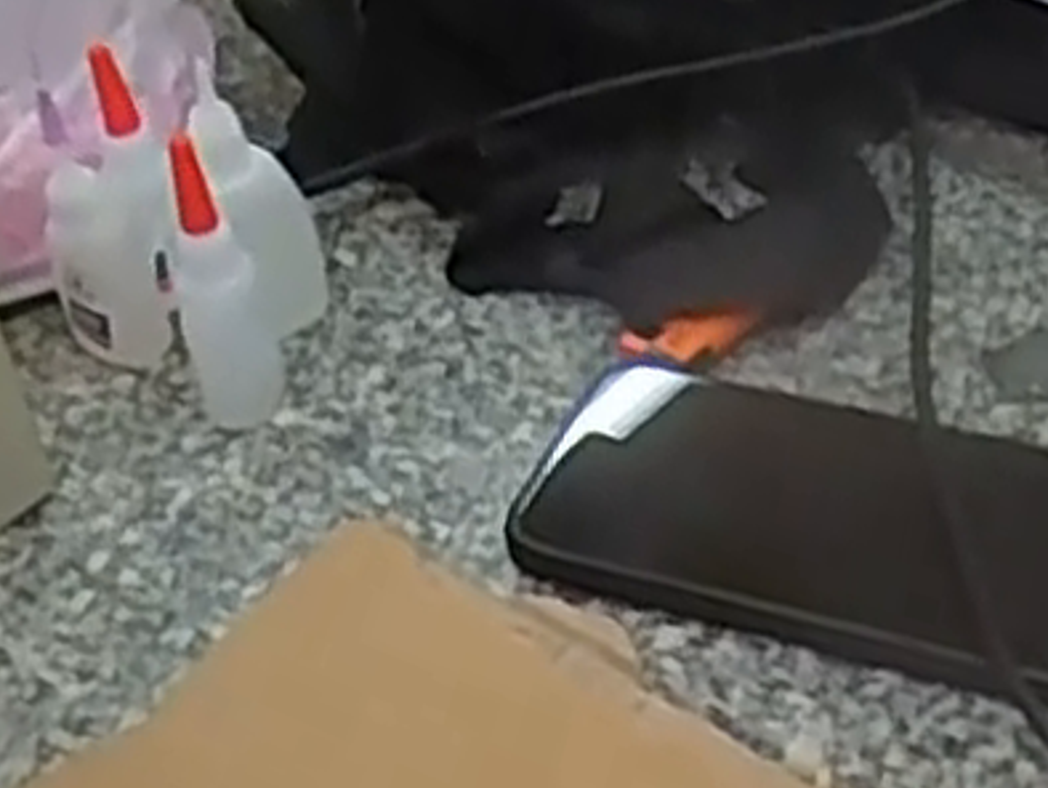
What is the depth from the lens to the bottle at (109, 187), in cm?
57.5
